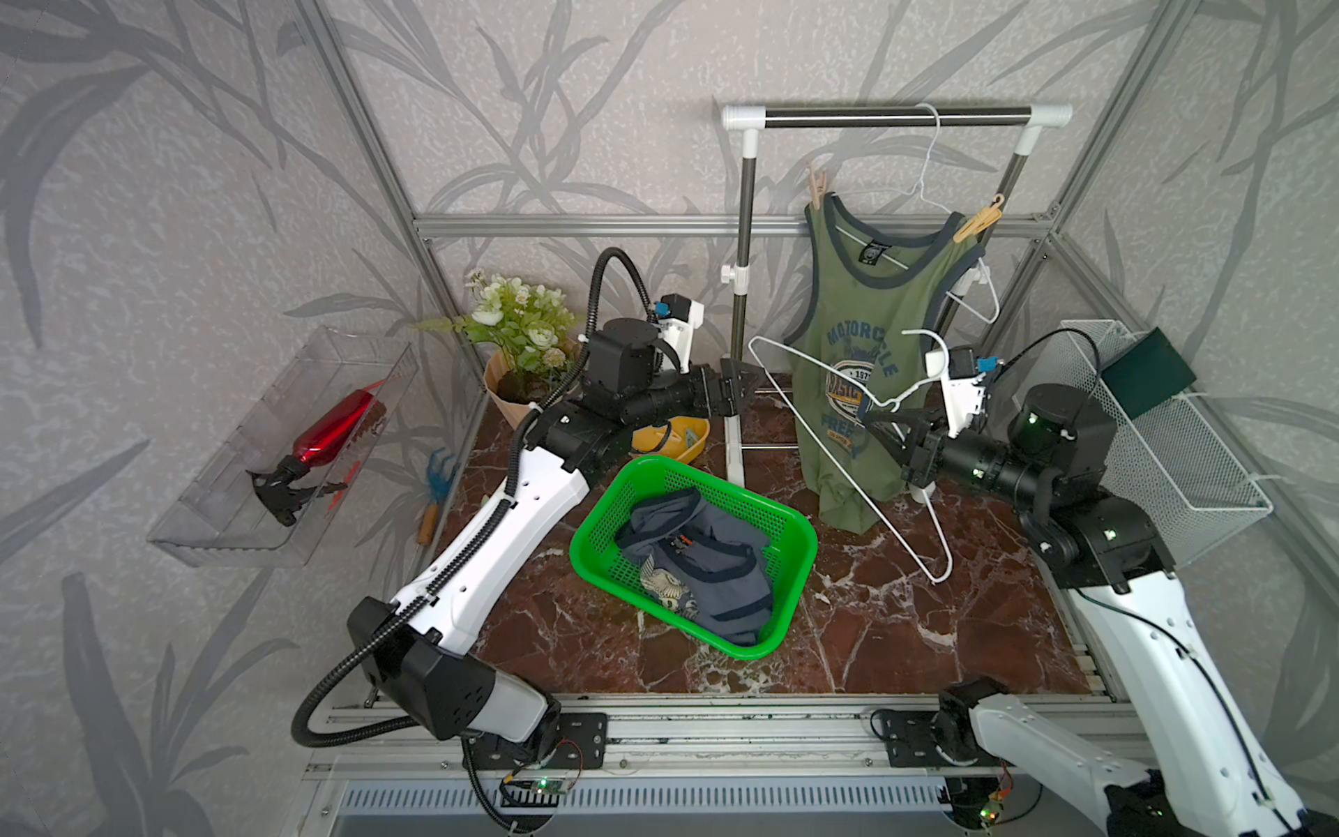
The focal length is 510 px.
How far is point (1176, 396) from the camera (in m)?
0.69
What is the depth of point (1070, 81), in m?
0.80
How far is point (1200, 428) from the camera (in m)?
0.67
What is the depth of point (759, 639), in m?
0.80
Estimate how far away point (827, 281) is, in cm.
92.4
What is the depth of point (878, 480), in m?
0.93
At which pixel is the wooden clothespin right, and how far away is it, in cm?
(989, 215), 64.6 cm
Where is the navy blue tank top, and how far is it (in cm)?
(710, 566), 81.4 cm
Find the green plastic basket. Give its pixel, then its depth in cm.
(789, 536), 88.5 cm
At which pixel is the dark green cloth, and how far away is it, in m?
(1149, 374), 0.735 m
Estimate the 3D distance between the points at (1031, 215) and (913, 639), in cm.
79.7
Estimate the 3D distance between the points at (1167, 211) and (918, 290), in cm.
39.2
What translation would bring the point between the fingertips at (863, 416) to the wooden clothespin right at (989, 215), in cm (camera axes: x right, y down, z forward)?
16.9, -25.2, 3.4
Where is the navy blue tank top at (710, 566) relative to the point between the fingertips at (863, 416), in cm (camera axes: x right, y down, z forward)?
-17.9, 23.6, 20.2
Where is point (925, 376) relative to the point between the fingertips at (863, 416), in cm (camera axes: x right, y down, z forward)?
4.2, -4.0, -7.6
